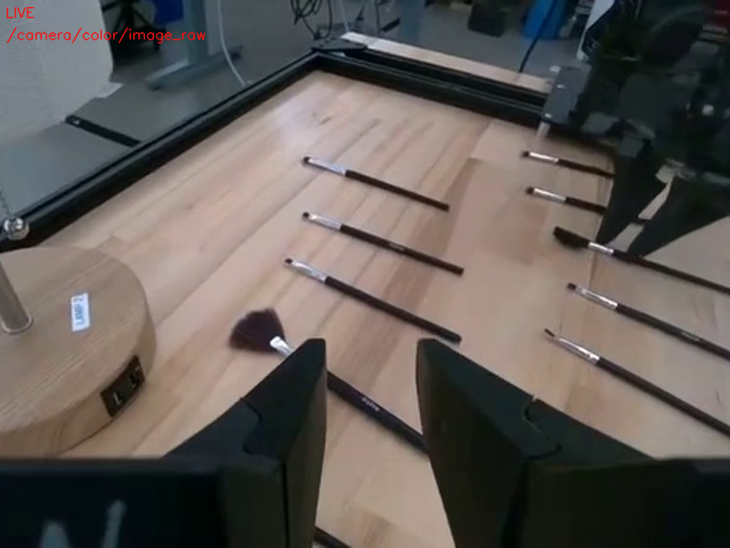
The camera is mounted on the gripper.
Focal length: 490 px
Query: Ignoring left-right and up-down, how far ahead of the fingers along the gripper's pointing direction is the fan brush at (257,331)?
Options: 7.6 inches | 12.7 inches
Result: 7.6 inches
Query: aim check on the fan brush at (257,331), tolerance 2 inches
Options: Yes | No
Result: No
